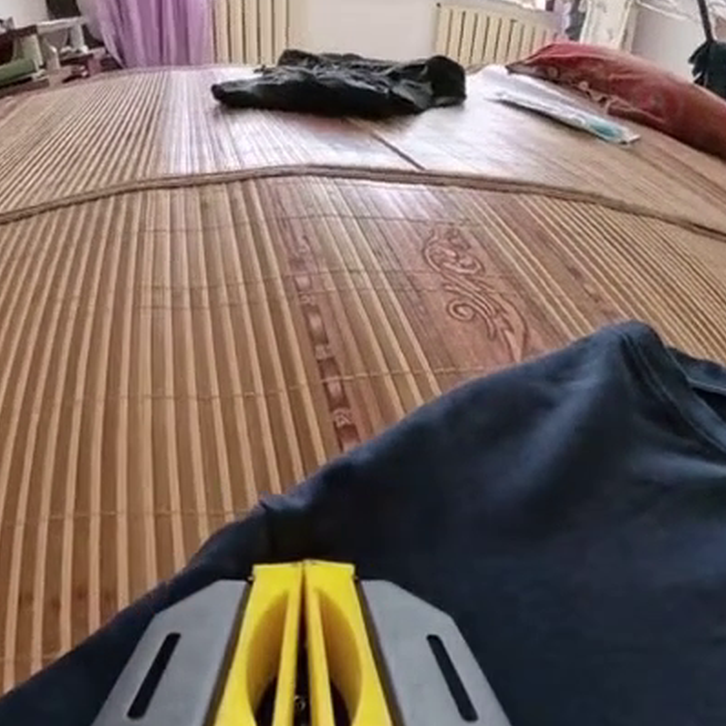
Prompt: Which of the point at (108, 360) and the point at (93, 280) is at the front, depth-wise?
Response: the point at (108, 360)

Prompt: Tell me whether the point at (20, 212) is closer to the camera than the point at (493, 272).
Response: nope

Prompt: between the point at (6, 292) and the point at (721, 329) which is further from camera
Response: the point at (721, 329)

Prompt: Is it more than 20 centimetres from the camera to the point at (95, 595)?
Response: nope

